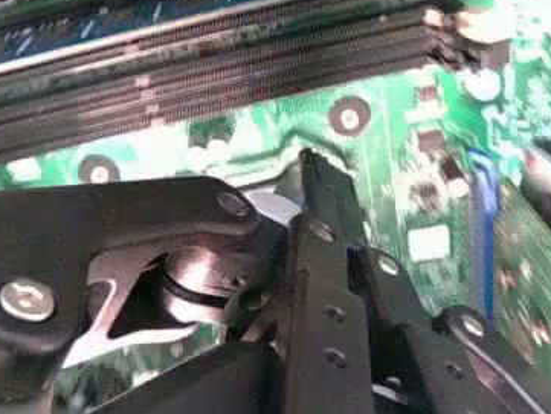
the spot at (203, 100) depth value (mm): 164
the spot at (513, 312) vs the spot at (193, 318) depth delta (mm): 67
the spot at (489, 338) range from camera (mm): 120
spatial distance the spot at (538, 6) to the spot at (489, 338) (mm): 93
range to the spot at (538, 6) (mm): 160
Euclidean distance the spot at (203, 100) to the spot at (513, 312) (mm): 110
distance from the spot at (193, 318) to the spot at (386, 35) (mm): 90
